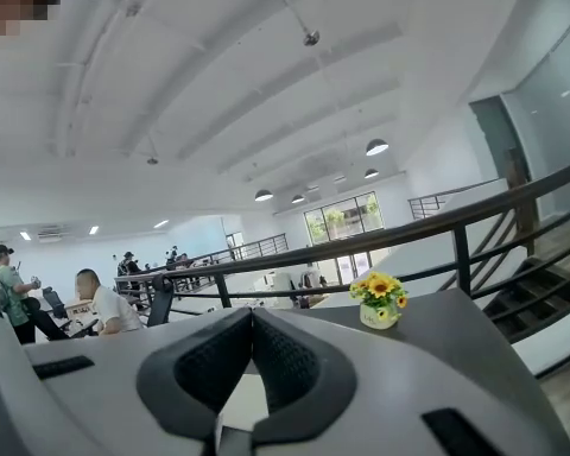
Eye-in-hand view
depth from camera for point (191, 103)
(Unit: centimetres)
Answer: 263.3 cm
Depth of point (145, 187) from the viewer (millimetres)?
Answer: 3907 mm
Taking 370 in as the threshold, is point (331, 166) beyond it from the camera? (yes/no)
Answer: no
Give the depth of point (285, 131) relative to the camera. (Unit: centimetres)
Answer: 456.6 cm
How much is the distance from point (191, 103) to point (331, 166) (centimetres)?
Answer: 515.8 cm
